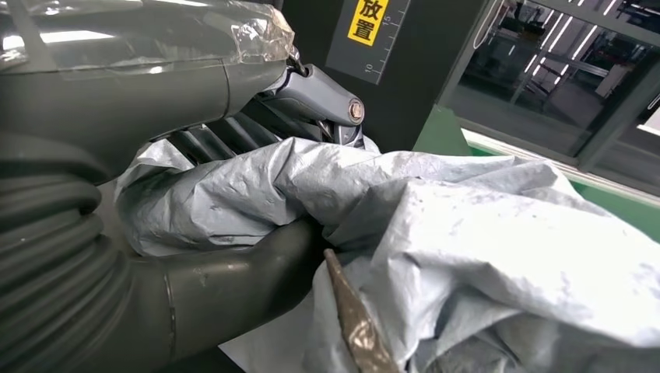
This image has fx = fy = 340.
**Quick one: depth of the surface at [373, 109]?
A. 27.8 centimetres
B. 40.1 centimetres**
A. 27.8 centimetres

